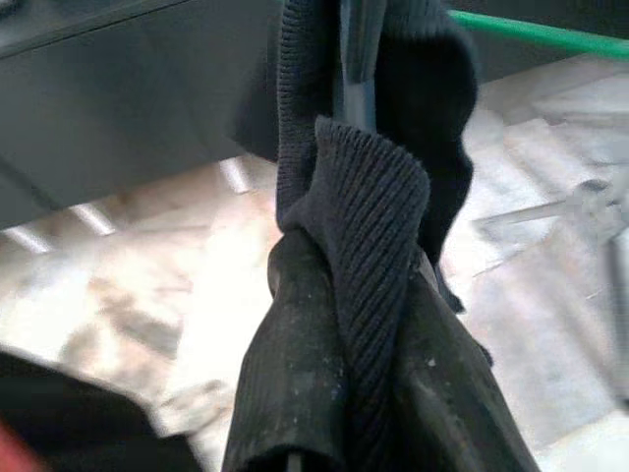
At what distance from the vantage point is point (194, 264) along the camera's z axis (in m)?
0.981

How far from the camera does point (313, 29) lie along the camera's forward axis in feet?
0.293

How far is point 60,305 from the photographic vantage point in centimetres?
96.3

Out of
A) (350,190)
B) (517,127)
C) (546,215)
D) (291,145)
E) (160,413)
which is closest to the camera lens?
(350,190)

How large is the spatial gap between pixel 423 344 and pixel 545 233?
98.6 centimetres

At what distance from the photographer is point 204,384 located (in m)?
0.813

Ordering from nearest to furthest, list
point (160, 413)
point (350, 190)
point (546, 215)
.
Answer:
point (350, 190)
point (160, 413)
point (546, 215)

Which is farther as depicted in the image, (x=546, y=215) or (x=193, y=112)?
(x=546, y=215)

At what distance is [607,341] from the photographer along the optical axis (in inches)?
29.76

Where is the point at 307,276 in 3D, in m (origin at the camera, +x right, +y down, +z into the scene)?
(-0.002, 0.007, 0.068)

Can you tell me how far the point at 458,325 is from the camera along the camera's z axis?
6.1 cm

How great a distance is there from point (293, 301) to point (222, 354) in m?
0.841

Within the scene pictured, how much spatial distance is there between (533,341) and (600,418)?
156 mm

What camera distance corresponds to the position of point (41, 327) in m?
0.935

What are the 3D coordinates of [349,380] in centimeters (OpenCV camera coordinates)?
(0.4, 2.0, 5.6)

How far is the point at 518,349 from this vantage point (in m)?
0.768

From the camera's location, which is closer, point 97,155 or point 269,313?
point 269,313

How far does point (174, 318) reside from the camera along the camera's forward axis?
0.906 meters

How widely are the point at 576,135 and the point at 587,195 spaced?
0.207 meters

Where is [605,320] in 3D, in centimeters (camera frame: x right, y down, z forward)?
(56.9, 16.6, 78.1)

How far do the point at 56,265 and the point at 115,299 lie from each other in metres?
0.227

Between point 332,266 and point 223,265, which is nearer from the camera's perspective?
point 332,266

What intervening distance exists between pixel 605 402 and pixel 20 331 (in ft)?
4.048
